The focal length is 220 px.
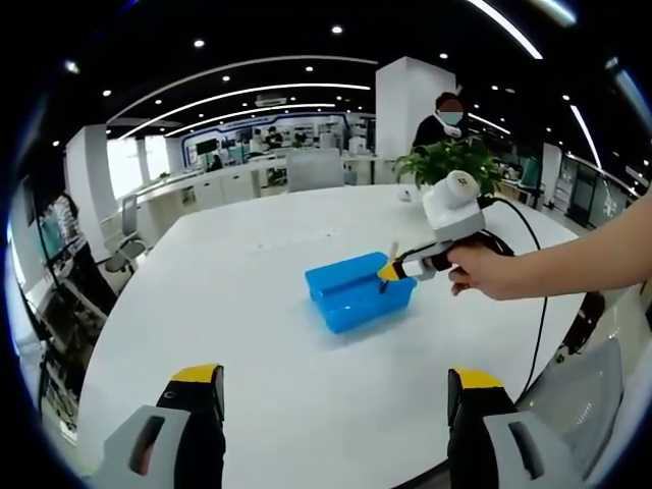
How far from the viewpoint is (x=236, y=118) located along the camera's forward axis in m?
4.370

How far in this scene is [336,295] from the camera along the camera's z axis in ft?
1.312

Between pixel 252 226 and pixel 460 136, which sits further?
pixel 460 136

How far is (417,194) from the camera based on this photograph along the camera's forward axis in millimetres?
1027

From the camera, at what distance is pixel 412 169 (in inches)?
26.19

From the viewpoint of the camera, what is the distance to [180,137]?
4228mm

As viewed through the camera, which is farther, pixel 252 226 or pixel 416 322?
pixel 252 226

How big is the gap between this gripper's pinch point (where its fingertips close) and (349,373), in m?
0.179

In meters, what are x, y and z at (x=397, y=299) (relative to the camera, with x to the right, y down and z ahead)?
(0.102, 0.061, 0.353)

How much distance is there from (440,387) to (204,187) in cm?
274.9

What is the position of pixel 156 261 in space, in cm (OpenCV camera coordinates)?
(-61.0, -0.7, 53.3)

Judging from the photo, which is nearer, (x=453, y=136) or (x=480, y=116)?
(x=453, y=136)

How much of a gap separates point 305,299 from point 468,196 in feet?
1.052

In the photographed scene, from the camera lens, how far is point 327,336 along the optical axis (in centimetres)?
32.5

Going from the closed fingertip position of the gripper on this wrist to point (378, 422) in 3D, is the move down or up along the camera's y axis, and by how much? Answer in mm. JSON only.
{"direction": "down", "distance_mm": 134}

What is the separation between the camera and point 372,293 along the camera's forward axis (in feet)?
1.327

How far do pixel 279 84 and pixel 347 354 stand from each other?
498.7 cm

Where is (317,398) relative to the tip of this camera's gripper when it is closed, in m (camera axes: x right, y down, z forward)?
(-0.030, 0.115, 0.121)

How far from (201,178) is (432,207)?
2.798m

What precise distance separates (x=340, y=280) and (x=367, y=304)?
105mm

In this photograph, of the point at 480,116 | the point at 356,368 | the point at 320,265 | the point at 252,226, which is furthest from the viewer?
the point at 480,116

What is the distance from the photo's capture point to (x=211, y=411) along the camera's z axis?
0.200 ft

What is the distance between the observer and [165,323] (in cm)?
32.5

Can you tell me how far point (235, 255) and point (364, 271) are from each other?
35.1cm

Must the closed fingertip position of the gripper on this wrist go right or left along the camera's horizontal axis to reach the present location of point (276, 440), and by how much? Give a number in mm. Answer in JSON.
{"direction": "left", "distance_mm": 76}

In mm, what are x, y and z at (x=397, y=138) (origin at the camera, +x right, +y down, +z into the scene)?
(855, -1793, 2622)

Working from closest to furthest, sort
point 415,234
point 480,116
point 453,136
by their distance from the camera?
point 415,234, point 453,136, point 480,116
